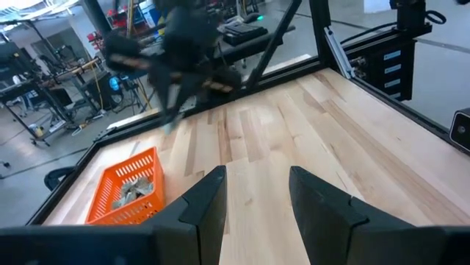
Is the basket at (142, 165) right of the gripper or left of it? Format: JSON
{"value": "left"}
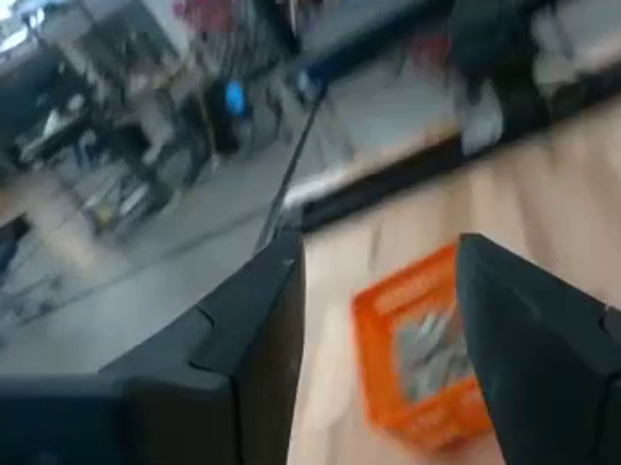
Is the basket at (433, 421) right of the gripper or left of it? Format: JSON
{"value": "right"}
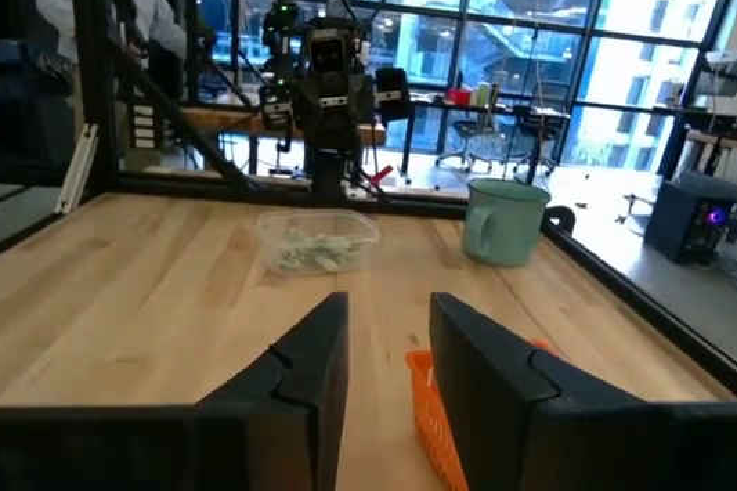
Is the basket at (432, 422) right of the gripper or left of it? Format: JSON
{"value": "right"}
